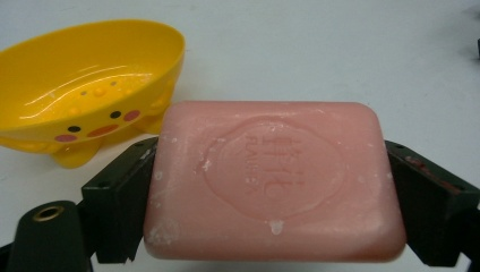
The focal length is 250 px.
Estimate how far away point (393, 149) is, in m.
0.081
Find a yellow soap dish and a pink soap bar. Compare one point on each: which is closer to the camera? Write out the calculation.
Yellow soap dish: pixel (85, 85), depth ≈ 17.0 cm
Pink soap bar: pixel (274, 179), depth ≈ 7.2 cm
Comparison: 7.2 < 17.0
Closer: pink soap bar
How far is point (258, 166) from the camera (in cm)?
7.3
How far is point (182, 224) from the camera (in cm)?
6.8
